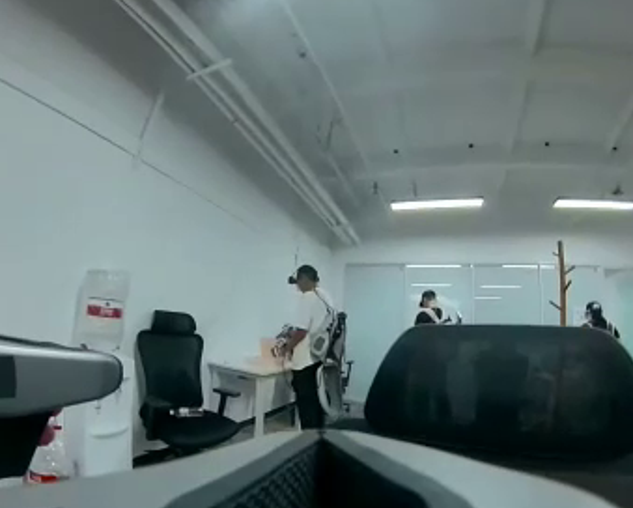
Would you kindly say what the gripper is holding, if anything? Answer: The gripper doesn't appear to be holding anything that can be seen.
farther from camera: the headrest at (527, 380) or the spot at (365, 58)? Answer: The spot at (365, 58) is the farther one.
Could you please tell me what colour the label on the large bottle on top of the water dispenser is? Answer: Red and white
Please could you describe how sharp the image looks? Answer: The image is rather soft and slightly blurry, with little fine detail.
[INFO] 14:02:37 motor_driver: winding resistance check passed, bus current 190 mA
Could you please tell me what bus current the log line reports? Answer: 190 mA
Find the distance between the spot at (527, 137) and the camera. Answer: Around 3.05 meters.
